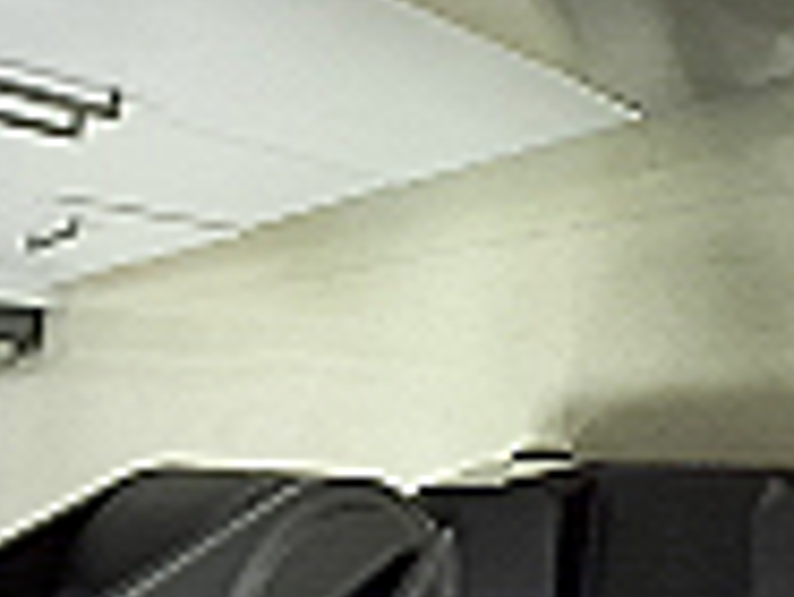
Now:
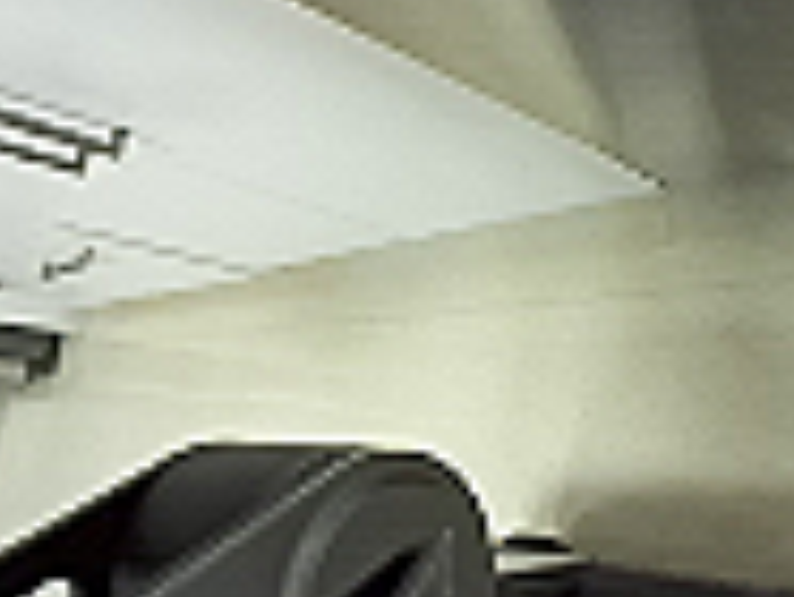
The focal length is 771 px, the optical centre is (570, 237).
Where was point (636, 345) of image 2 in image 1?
[625, 267]
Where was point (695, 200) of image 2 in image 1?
[674, 125]
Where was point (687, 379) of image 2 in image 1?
[675, 293]
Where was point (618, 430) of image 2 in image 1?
[614, 347]
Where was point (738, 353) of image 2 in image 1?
[722, 266]
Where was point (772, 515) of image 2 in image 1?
[762, 409]
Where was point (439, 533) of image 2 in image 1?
moved
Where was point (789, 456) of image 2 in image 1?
[774, 354]
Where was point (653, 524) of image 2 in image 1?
[652, 428]
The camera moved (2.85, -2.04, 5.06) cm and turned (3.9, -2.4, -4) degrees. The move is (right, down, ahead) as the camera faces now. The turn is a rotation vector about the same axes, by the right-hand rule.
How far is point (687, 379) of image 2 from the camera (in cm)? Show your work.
Match in image 1: (675, 293)
Lens distortion: small
With the camera's turn undone = (675, 293) rotated by (-3.9, 2.4, 4) degrees = (703, 355)
Parallax in y = 355 - 379 = -24 px
Pixels from centre = 355 - 237 = 118 px
Depth = (focal length * move down - pixels from centre * move ahead) / parallax = (771 * (-2.04) - 118 * 5.06) / (-24) = (-1572.84 - 597.08) / (-24) = -2169.92 / (-24) = 90.4 cm
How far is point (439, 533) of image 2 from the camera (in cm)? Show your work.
Match in image 1: it moved, so can't triangulate
Depth by eye ≈ 36.2 cm
